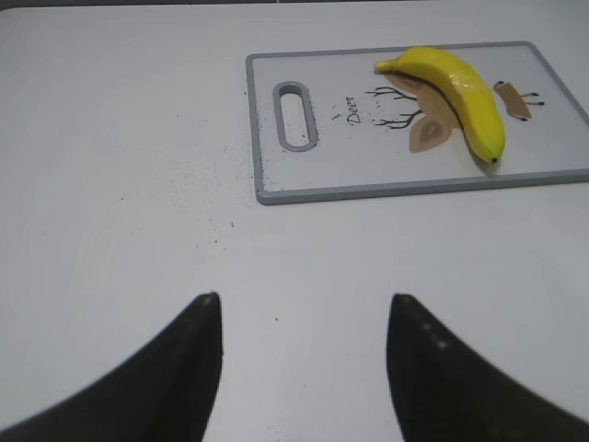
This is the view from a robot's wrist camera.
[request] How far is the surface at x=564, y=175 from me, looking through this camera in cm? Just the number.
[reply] 42.7
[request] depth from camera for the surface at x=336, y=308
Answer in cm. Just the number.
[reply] 35.5
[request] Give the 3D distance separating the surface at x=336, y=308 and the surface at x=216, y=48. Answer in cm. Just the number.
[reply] 37.6
